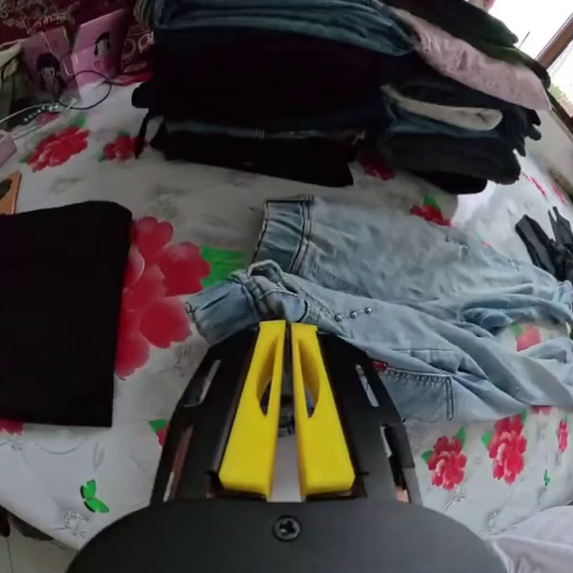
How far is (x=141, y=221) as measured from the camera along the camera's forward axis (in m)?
0.302

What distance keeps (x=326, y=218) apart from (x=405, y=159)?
25.7cm

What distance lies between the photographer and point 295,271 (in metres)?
0.301

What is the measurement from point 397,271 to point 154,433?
0.351 metres

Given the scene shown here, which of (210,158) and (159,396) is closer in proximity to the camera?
(159,396)

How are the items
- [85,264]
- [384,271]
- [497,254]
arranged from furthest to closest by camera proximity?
[497,254]
[384,271]
[85,264]

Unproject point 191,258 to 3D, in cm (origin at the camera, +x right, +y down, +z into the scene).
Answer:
(-11.0, -3.4, 29.6)

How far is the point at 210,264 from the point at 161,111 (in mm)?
224

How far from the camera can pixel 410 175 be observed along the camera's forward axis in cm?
49.2

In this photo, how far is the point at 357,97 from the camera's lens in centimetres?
31.0

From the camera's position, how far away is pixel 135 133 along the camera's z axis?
0.373 m

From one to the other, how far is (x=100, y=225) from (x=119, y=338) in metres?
0.131

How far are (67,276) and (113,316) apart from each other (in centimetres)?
7.2

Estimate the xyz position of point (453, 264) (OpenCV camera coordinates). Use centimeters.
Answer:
(27.1, -4.3, 38.2)

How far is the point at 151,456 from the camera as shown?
7.72 inches

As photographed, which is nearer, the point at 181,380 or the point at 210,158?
the point at 181,380

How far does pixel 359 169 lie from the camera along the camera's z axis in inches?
17.73

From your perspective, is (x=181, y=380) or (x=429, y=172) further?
(x=429, y=172)

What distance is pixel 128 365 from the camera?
23.1cm

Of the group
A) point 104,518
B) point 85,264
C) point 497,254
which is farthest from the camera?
point 497,254

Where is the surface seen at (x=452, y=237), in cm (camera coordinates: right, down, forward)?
(27.2, -8.9, 38.5)

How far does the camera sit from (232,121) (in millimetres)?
322

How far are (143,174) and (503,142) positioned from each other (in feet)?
2.082
